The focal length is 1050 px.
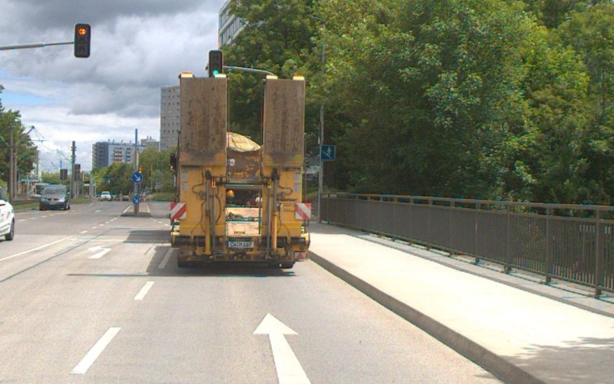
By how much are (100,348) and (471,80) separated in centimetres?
2536

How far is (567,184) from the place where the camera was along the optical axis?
37.2 m

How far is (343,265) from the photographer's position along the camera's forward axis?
20.0 m

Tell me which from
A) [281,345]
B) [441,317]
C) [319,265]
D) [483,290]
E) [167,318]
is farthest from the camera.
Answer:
[319,265]

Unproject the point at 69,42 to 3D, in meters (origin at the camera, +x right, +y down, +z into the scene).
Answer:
(-7.68, -4.59, 33.73)

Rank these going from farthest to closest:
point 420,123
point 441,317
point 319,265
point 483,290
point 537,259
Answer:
point 420,123 → point 319,265 → point 537,259 → point 483,290 → point 441,317

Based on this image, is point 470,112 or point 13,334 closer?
point 13,334

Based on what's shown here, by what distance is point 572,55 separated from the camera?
4238 cm

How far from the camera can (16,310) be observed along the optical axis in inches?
525

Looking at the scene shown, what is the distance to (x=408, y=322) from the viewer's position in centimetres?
1271

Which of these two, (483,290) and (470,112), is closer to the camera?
(483,290)

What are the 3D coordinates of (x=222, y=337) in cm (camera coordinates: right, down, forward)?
(-89, 145, 1102)

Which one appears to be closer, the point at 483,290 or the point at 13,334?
the point at 13,334

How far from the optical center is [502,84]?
36853 millimetres

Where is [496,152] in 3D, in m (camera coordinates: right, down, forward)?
(6.42, -1.29, 35.96)

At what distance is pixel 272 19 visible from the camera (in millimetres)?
55617

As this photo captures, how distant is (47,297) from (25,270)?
485 cm

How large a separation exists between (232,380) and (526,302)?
5.94 metres

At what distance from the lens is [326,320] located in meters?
12.7

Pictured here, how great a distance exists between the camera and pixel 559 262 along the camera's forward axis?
1639 cm

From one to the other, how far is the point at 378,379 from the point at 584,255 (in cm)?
744

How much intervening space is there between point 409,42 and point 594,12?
14199 millimetres

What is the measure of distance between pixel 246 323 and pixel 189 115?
6813 mm
